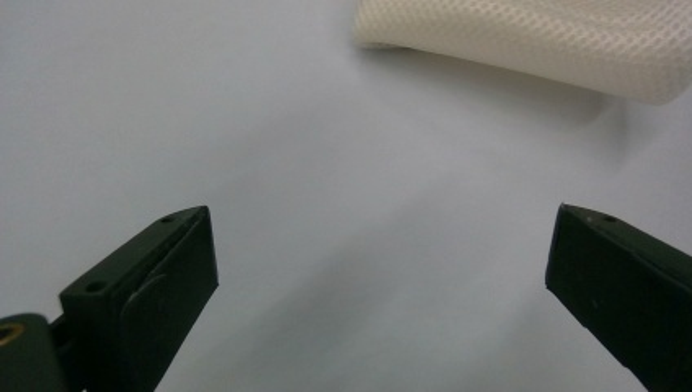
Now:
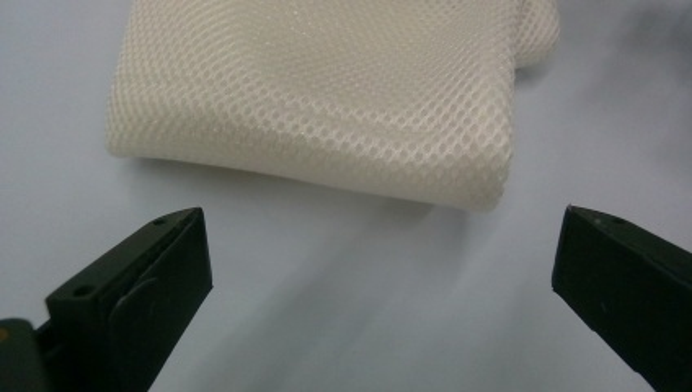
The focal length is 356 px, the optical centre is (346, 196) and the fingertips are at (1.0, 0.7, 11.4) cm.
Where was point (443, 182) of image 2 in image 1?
[632, 67]
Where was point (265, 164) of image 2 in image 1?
[478, 52]
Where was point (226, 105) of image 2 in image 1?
out of view
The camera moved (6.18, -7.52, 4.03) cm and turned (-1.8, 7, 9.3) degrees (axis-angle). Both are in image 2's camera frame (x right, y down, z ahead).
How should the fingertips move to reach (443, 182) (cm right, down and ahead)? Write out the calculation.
Match in image 1: (632, 67)
Lens distortion: small
Without the rotation = (632, 67) rotated by (1.8, -7, -9.3) degrees = (547, 27)
Disparity in y = 27 − 182 = -155 px
Pixels from centre = 27 − 196 = -169 px
Depth = (focal length × move down − pixels from centre × move ahead) ÷ disparity = (356 × (-7.52) − (-169) × 4.03) ÷ (-155) = (-2677.12 − (-681.07)) ÷ (-155) = -1996.05 ÷ (-155) = 12.9 cm
Right of the camera = (x − centre x) × depth ÷ focal length = (443 − 346) × 12.9 ÷ 356 = 3.5 cm
Down from the camera = (y − centre y) × depth ÷ focal length = (182 − 196) × 12.9 ÷ 356 = -0.5 cm
From the fingertips = (right, down, depth) − fingertips = (3.5, -0.5, 12.9) − (1.0, 0.7, 11.4) = (2.5, -1.2, 1.5) cm
Is that point where the fingertips would close? no
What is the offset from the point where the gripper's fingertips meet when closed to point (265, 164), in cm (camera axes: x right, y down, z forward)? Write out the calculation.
Match in image 1: (478, 52)
Lens distortion: small
Without the rotation = (478, 52) rotated by (1.8, -7, -9.3) degrees = (407, 28)
Disparity in x = 407 − 265 = 142 px
Pixels from centre = 407 − 346 = 61 px
Depth = (focal length × move right − pixels from centre × move ahead) ÷ disparity = (356 × 6.18 − 61 × 4.03) ÷ 142 = (2200.08 − 245.83) ÷ 142 = 1954.25 ÷ 142 = 13.8 cm
Right of the camera = (x − centre x) × depth ÷ focal length = (265 − 346) × 13.8 ÷ 356 = -3.1 cm
Down from the camera = (y − centre y) × depth ÷ focal length = (164 − 196) × 13.8 ÷ 356 = -1.2 cm
From the fingertips = (right, down, depth) − fingertips = (-3.1, -1.2, 13.8) − (1.0, 0.7, 11.4) = (-4.1, -1.9, 2.4) cm
Is that point where the fingertips would close? no
